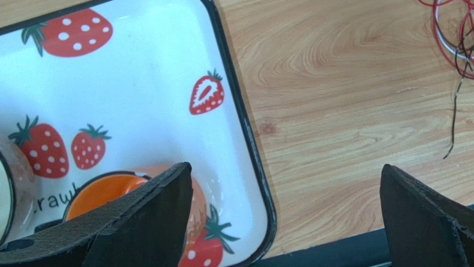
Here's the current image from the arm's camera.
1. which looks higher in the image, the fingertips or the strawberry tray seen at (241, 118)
the strawberry tray seen at (241, 118)
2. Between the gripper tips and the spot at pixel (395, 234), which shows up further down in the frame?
the spot at pixel (395, 234)
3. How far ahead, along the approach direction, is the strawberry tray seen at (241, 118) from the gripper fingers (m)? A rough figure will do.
0.14 metres
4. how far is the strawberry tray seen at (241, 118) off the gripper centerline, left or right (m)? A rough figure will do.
0.04 metres left
